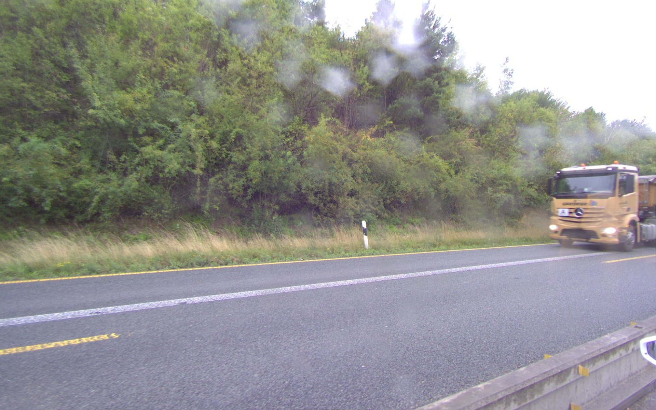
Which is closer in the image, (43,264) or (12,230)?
(43,264)

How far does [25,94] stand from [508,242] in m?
17.4

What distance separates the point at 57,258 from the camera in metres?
7.25

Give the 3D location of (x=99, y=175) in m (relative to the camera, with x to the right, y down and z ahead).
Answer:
(-6.87, -0.92, 10.03)

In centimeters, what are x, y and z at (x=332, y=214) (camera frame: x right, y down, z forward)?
(10, 29, 1439)

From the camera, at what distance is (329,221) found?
13.9m

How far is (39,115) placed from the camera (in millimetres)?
11248

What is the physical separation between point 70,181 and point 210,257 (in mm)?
5261

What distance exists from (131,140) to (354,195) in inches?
344

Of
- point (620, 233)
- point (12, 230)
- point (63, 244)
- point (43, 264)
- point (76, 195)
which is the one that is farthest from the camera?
point (620, 233)

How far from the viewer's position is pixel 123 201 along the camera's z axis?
1058cm

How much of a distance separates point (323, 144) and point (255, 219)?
4.21 meters

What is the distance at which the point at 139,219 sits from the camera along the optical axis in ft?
35.6

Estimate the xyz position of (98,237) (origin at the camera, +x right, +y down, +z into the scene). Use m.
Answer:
(-6.53, 0.82, 9.48)

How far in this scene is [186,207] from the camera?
12.3 meters

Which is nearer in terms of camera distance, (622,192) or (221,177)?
(221,177)

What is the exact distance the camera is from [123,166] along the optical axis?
1235 centimetres

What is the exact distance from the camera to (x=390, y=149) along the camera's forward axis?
57.8 feet

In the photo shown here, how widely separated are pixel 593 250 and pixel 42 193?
57.2 ft

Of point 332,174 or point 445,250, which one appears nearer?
point 445,250

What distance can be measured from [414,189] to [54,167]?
534 inches

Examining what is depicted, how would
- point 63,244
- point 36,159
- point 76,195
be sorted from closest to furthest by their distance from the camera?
point 63,244 → point 36,159 → point 76,195

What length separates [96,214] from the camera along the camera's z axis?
10.2 m
